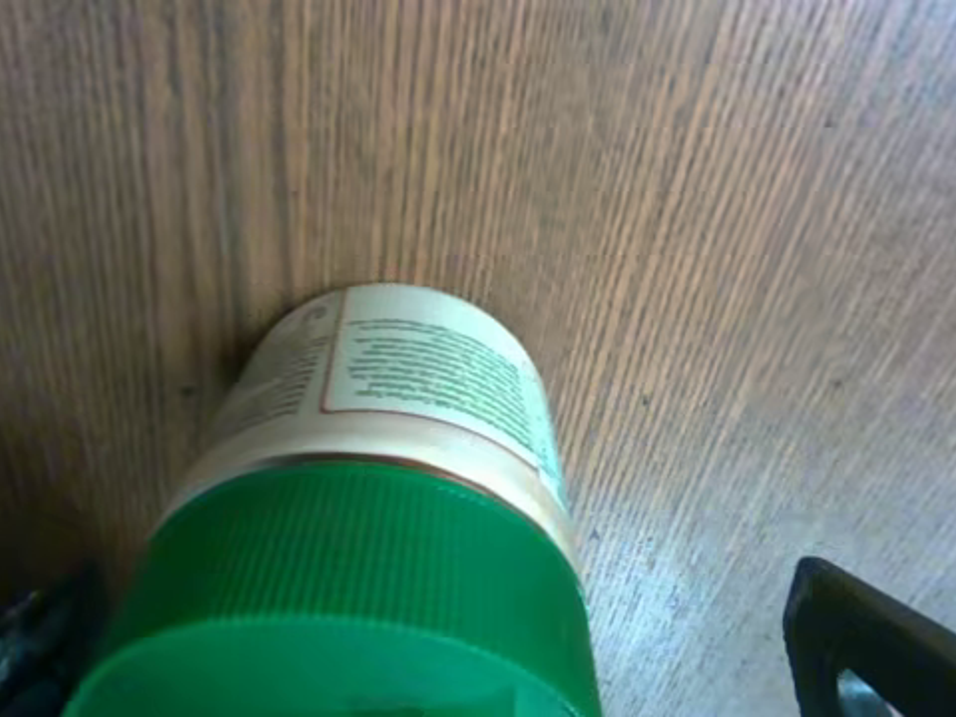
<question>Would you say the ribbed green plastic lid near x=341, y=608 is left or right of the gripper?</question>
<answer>left</answer>
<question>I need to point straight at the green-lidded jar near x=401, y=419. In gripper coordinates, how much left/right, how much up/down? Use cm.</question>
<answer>left 0.7 cm and up 2.6 cm</answer>
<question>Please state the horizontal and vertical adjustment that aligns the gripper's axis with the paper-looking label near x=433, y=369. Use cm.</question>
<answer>left 0.4 cm and up 2.7 cm</answer>
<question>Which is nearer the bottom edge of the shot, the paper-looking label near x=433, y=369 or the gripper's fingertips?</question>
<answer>the gripper's fingertips</answer>
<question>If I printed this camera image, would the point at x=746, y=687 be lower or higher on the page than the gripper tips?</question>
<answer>lower</answer>
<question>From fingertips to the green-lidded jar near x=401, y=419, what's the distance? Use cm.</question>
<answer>2.8 cm</answer>
